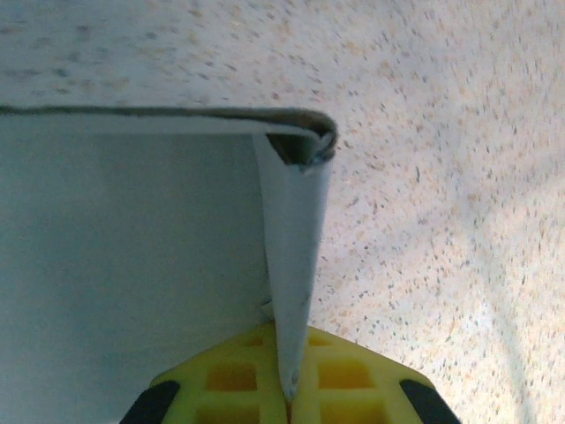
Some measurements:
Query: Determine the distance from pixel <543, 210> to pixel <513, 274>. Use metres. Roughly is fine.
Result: Roughly 0.05 m.
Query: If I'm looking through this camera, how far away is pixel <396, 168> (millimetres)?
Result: Looks like 176 mm.
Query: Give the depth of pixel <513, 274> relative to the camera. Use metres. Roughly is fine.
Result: Approximately 0.22 m.
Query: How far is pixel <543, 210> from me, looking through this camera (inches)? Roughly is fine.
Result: Approximately 9 in.
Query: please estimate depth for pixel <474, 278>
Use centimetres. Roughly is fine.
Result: Roughly 21 cm.
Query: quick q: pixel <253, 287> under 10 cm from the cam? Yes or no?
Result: No
